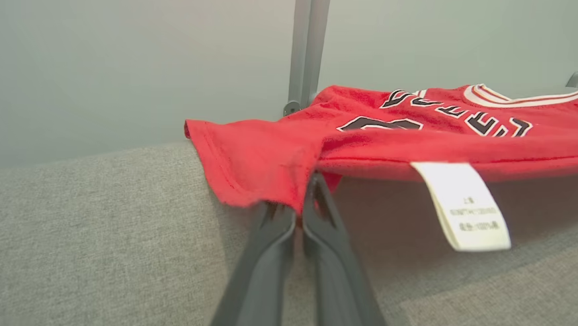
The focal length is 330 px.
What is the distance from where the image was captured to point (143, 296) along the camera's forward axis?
0.156 meters

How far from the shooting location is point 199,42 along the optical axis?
0.513 metres

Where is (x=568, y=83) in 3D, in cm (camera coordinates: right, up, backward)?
(91.5, 26.2, -103.0)

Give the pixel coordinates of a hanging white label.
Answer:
(464, 206)

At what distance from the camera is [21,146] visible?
486 millimetres

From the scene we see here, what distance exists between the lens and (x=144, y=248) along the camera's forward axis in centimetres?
17.9

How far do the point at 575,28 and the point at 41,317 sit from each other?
1.272 metres

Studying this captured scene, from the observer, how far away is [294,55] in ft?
1.955

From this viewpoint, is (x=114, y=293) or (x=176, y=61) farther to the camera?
(x=176, y=61)

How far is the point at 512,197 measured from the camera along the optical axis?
0.239 m

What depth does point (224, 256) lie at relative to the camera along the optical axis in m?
0.178

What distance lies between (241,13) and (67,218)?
0.425 m

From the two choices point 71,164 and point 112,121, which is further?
point 112,121

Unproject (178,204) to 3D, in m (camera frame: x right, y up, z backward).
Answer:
(-0.073, -0.027, -0.210)

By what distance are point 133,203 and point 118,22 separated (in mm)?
359

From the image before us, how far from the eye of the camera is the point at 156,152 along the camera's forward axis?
269mm

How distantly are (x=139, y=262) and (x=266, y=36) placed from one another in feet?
1.534

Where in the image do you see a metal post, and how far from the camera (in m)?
(311, 20), 0.579 m

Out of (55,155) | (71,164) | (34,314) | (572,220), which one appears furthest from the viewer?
(55,155)
